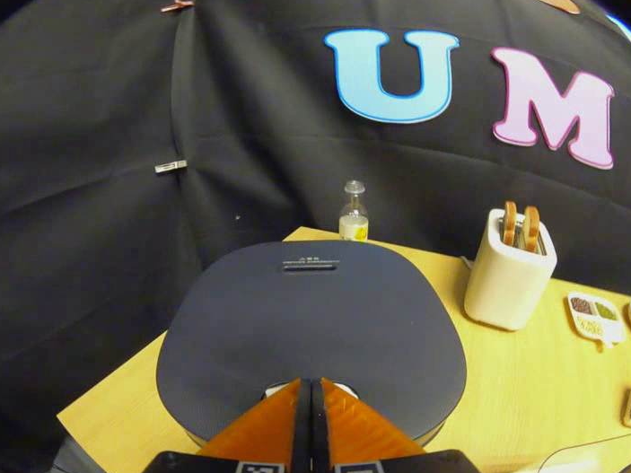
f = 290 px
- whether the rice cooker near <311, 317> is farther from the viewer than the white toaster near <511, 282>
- No
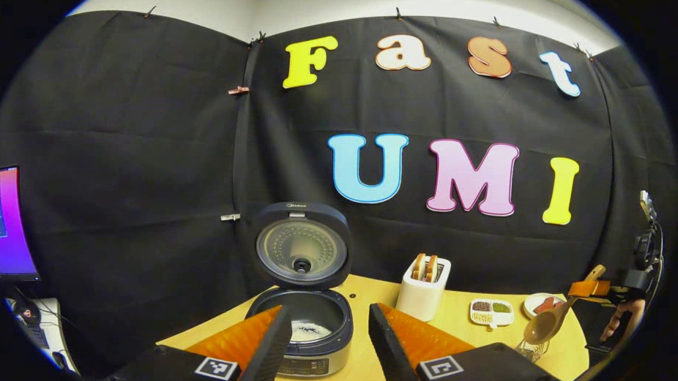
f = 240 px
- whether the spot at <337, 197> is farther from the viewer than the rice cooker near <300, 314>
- Yes
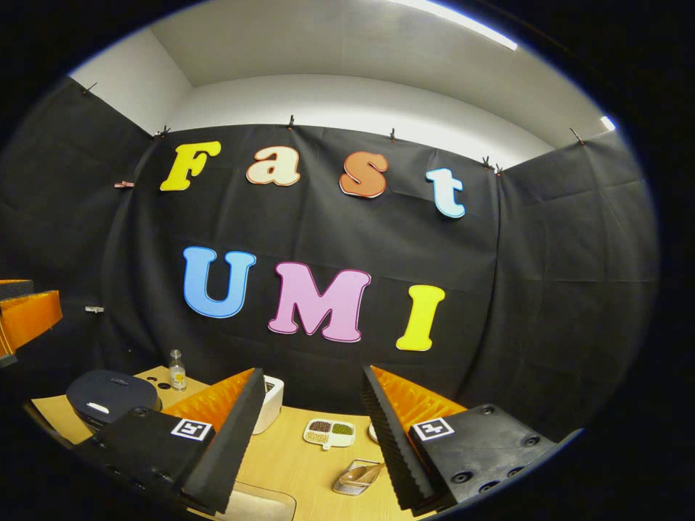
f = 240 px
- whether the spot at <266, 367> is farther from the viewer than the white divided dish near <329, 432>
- Yes
